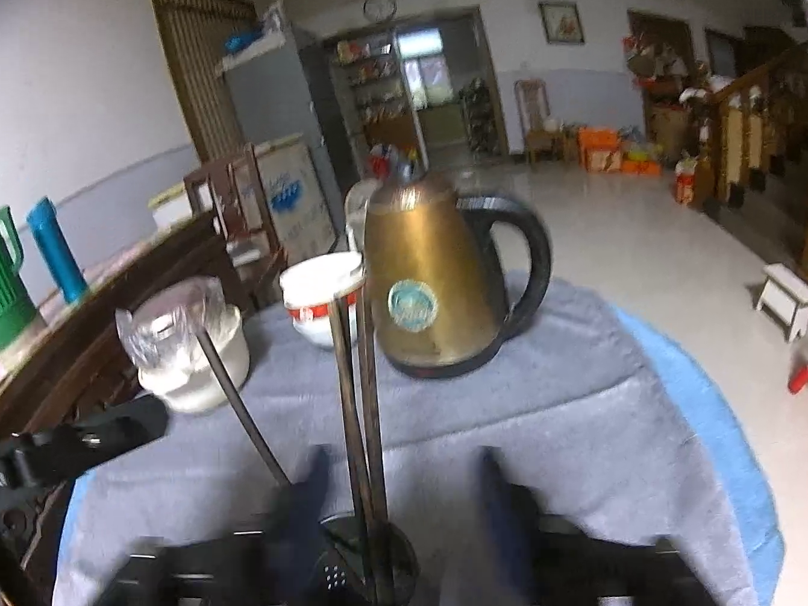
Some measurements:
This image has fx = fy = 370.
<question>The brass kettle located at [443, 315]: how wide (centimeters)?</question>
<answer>19.7 cm.</answer>
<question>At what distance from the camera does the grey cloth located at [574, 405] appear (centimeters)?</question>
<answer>34.7 cm.</answer>
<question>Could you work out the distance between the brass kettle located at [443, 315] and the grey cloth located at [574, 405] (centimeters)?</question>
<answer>16.4 cm.</answer>
